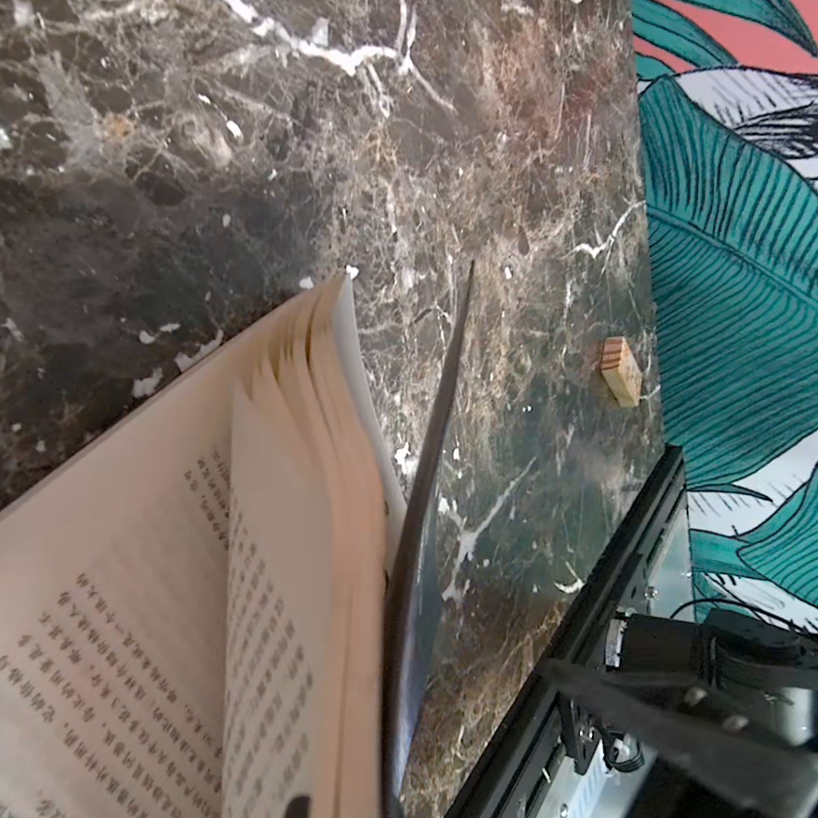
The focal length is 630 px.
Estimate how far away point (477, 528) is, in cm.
34.7
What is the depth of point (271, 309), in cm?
22.4
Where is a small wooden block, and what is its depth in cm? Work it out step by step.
Position in the image: (619, 367)
Edge pixels: (607, 339), (634, 406)
Span in the image = √((634 - 607)² + (406 - 339)²) = 72 px
Real span ≈ 6.1 cm
Distance = focal length × real span / span in the image = 630 × 6.1 / 72 = 53.4 cm
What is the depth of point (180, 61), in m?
0.192
